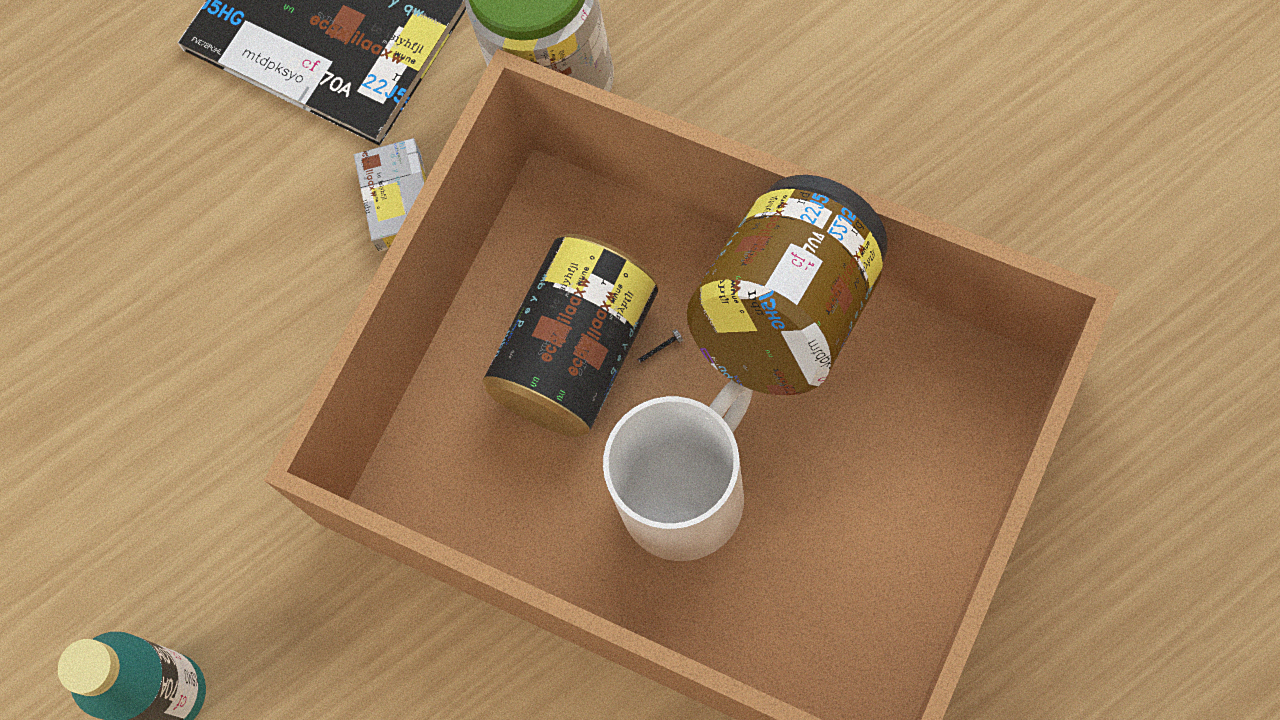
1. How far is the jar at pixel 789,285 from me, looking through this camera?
roughly 90.2 cm
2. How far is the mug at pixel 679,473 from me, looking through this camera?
roughly 104.2 cm
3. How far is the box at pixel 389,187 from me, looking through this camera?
roughly 110.6 cm
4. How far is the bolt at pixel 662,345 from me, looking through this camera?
roughly 106.7 cm
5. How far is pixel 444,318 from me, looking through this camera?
roughly 109.3 cm
